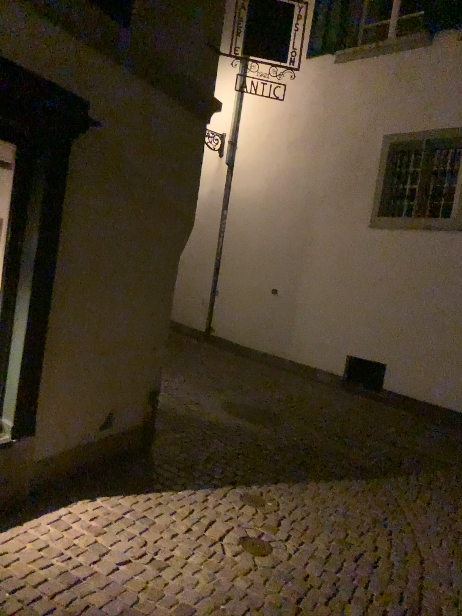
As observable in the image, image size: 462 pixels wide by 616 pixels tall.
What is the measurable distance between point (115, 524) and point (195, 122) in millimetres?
3058

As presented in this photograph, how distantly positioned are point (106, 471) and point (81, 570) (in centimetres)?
115

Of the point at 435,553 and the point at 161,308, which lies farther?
the point at 161,308

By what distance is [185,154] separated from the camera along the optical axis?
421 centimetres

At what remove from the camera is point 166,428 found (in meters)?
4.76

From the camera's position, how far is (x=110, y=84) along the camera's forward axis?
334cm

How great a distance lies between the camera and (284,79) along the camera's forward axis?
450cm

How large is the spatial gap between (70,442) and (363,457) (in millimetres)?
2792

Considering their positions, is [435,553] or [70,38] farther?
[435,553]

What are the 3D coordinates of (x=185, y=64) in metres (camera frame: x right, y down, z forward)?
(-0.35, -1.82, 3.97)

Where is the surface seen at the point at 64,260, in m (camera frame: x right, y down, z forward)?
(-1.04, -0.26, 3.25)

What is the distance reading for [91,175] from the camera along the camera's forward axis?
333cm

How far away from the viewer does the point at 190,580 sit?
265cm

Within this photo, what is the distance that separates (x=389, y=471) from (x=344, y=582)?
1978 millimetres

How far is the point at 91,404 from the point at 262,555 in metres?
1.55

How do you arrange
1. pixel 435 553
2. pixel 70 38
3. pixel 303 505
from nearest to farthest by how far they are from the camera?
pixel 70 38 < pixel 435 553 < pixel 303 505

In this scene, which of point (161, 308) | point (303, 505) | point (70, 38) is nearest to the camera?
point (70, 38)

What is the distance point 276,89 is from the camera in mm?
4512

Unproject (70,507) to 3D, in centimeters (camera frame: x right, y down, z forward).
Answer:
(-97, 125, 311)

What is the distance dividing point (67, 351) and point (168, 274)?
1176mm

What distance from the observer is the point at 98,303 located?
358 cm

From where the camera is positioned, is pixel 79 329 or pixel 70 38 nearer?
pixel 70 38

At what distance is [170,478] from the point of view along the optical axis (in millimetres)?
3773
